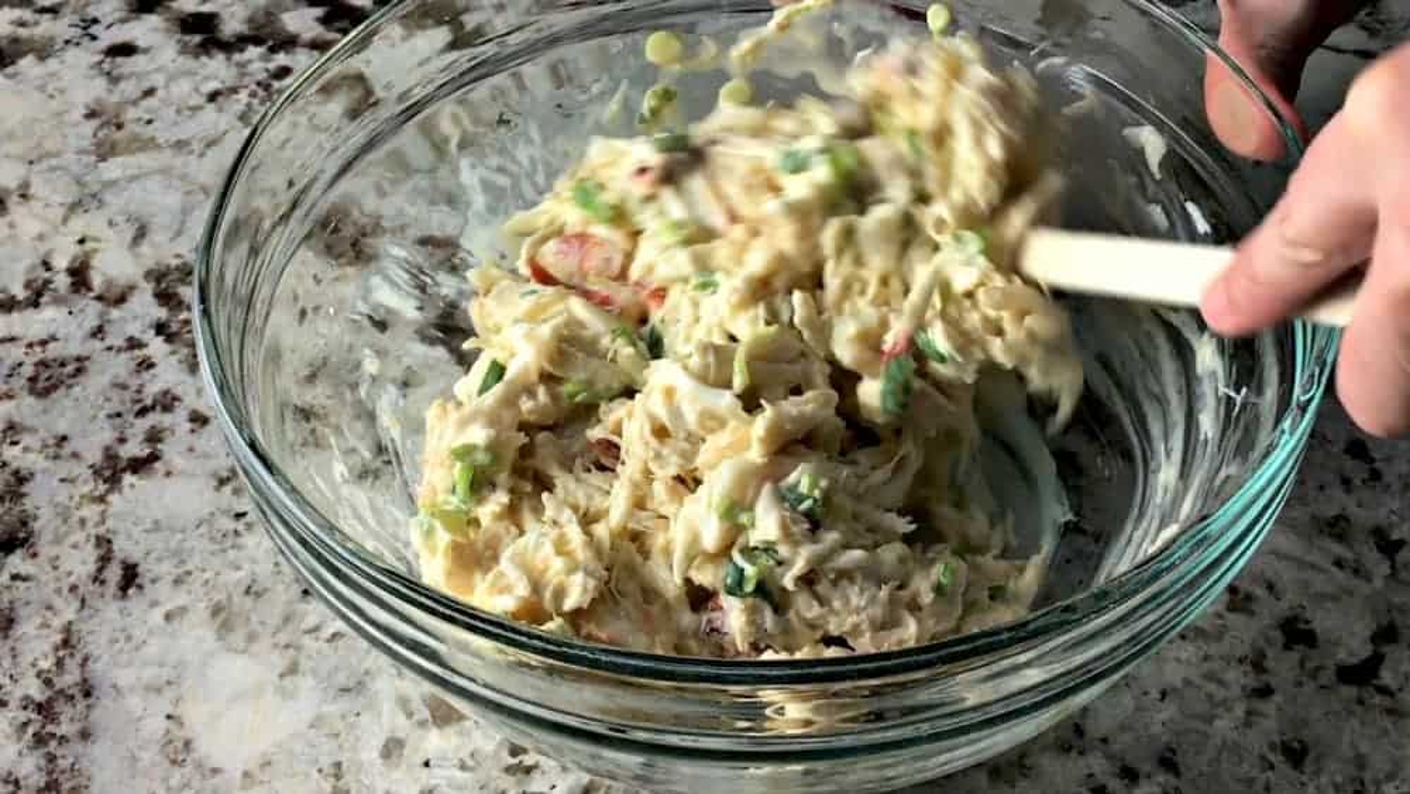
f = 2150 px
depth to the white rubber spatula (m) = 0.543
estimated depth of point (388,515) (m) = 0.613
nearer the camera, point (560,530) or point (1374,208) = point (1374,208)
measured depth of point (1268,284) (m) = 0.492
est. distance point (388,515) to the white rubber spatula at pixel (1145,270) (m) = 0.223
